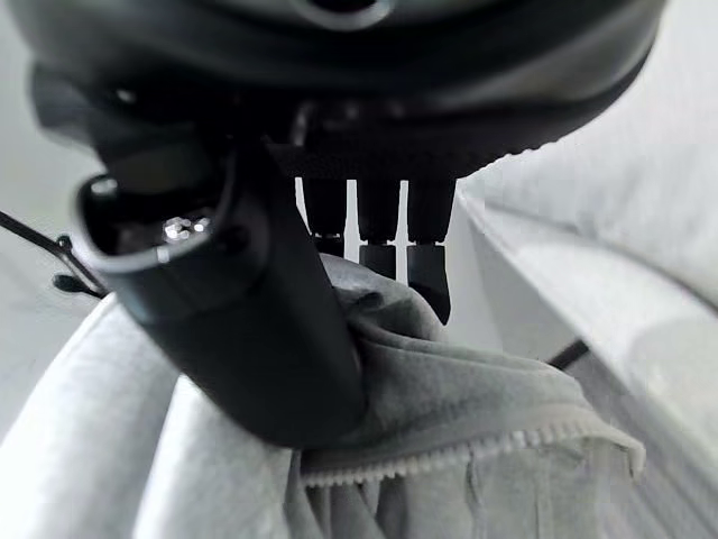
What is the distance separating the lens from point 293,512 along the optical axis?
71 mm

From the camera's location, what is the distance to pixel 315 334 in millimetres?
64

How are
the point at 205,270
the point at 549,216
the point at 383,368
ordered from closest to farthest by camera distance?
the point at 205,270, the point at 383,368, the point at 549,216

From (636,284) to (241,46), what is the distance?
0.312 meters

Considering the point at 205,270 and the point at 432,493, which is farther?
the point at 432,493

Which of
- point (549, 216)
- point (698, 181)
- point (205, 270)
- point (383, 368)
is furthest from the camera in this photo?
point (549, 216)

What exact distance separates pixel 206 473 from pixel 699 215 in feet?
0.959

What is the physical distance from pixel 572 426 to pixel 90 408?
0.102m

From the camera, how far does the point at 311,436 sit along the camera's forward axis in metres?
0.074

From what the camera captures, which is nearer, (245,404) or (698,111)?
(245,404)

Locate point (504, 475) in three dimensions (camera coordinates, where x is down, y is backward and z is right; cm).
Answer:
(5.1, -8.9, 3.8)

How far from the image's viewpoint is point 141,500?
0.207ft

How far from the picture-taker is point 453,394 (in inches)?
3.01

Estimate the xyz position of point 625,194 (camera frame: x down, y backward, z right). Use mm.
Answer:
(-59, -230, 181)

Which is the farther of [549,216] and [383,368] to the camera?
[549,216]

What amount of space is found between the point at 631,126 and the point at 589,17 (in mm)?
243

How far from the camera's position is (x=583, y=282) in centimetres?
28.5

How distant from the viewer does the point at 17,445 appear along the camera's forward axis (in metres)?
0.064

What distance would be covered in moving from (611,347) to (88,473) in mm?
314

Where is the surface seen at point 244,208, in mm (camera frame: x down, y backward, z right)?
(-11, -52, -17)

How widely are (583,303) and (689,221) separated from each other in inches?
3.61

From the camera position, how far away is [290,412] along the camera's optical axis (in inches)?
2.73

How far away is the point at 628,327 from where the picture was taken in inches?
9.97
